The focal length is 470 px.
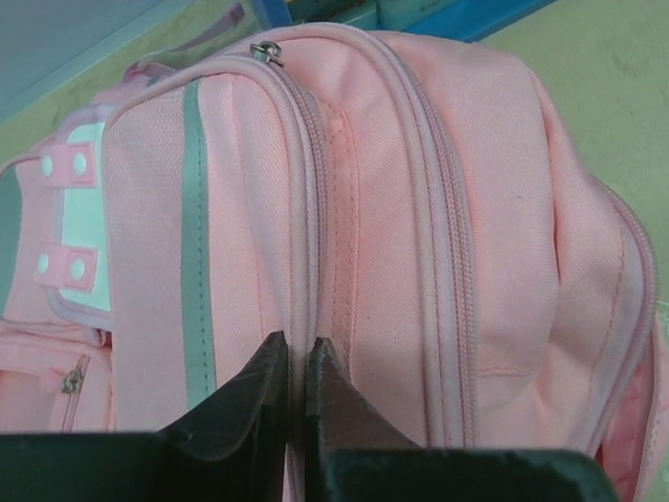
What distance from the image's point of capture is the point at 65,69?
1.397ft

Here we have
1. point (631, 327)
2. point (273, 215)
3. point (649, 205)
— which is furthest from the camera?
point (649, 205)

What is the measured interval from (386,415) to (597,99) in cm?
31.7

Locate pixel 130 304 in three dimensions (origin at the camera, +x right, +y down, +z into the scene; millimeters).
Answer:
(-74, 19, 167)

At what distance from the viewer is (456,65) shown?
0.564 feet

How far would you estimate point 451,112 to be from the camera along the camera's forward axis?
0.17 meters

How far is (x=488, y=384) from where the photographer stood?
16.2cm

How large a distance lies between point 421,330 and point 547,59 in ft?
1.01

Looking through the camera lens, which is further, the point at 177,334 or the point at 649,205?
the point at 649,205

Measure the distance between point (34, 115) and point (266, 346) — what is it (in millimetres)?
427

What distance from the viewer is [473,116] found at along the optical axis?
16.6 centimetres

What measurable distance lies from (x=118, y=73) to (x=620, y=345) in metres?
0.44

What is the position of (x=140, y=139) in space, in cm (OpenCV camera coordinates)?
(-6.8, -3.9, 16.5)

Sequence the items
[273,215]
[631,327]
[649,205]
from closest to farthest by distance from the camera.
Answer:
[273,215], [631,327], [649,205]

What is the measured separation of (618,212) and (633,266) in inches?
0.74

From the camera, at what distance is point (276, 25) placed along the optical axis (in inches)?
10.65

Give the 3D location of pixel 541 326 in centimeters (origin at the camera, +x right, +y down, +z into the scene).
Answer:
(7.2, 2.6, 16.2)

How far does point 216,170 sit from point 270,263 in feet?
0.12

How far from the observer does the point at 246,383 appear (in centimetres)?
10.0

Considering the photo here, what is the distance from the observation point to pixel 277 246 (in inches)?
5.58

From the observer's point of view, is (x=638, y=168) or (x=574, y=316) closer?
(x=574, y=316)

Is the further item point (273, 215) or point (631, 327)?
point (631, 327)

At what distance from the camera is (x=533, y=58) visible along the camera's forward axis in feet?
1.21
